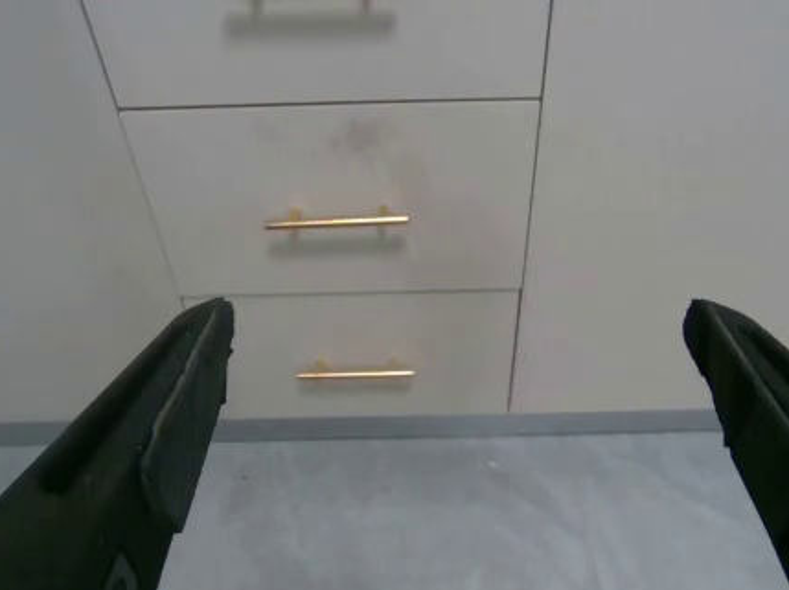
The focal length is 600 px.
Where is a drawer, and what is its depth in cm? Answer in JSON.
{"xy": [431, 158], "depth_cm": 61.6}
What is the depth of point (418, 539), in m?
0.771
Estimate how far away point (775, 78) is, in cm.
56.4
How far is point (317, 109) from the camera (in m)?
0.582
